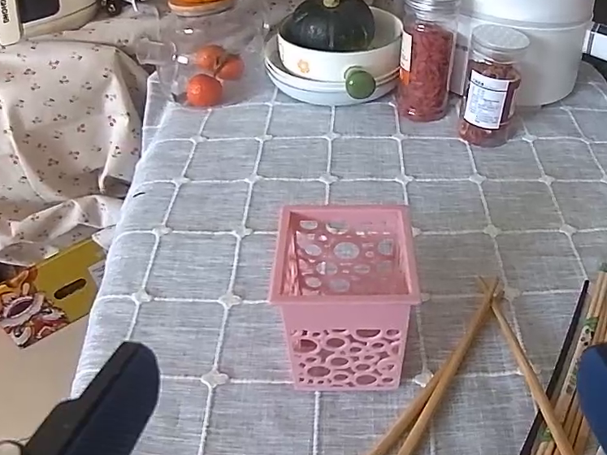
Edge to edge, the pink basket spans 7.7 centimetres.
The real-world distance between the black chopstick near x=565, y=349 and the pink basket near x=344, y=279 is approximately 16.8 centimetres.
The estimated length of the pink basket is 11.6 centimetres.
